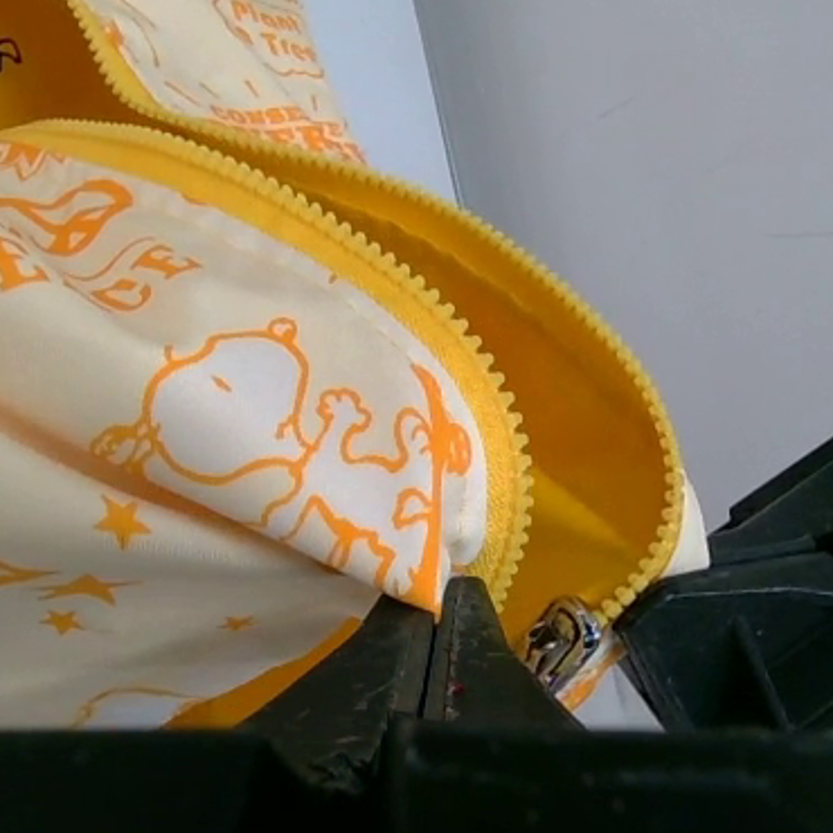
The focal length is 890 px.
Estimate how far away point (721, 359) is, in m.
0.675
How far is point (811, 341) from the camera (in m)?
0.640
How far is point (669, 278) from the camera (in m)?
0.683
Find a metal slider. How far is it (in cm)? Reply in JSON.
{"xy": [563, 640], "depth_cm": 16.2}
